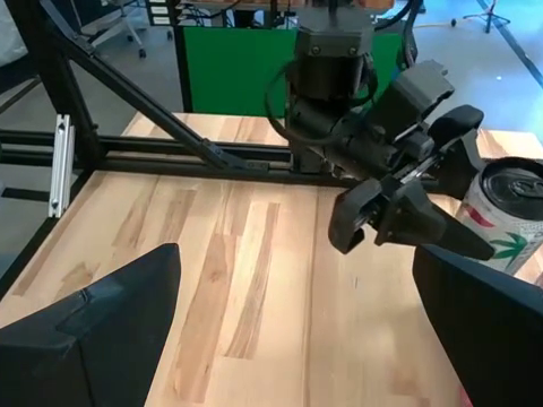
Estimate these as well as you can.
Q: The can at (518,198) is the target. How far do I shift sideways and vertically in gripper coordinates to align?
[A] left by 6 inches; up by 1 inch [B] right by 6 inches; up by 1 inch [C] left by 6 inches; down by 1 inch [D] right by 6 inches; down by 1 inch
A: [D]
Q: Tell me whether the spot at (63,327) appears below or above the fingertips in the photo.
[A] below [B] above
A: [A]
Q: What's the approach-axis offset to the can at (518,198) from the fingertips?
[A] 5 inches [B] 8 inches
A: [A]
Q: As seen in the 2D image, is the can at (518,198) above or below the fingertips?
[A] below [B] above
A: [B]
